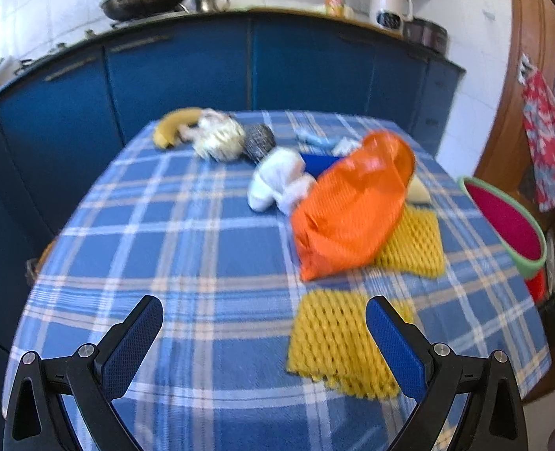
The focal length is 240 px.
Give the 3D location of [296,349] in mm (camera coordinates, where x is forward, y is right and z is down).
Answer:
(137, 12, 77)

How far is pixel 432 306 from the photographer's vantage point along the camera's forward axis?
0.543 feet

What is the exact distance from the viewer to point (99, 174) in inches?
22.05

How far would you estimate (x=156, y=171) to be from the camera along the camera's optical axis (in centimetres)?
29.2

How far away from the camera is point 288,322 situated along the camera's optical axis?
0.16 m

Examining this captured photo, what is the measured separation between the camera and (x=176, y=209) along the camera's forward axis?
23.7 cm

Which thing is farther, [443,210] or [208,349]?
[443,210]

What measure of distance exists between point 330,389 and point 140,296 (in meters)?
0.15

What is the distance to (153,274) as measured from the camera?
17.8cm

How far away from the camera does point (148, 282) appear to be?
172 millimetres

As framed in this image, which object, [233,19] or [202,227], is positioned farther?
[233,19]

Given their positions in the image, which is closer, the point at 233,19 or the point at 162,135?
the point at 162,135

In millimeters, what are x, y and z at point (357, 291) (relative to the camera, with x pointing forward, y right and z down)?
(177, 63, 52)

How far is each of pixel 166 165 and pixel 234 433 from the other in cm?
31.4

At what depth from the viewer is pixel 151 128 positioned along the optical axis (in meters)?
0.42

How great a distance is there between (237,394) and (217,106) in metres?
0.67

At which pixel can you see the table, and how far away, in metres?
[201, 242], 0.206 metres

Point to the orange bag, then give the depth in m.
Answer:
[355, 210], 0.187 m

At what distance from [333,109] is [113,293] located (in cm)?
84.5
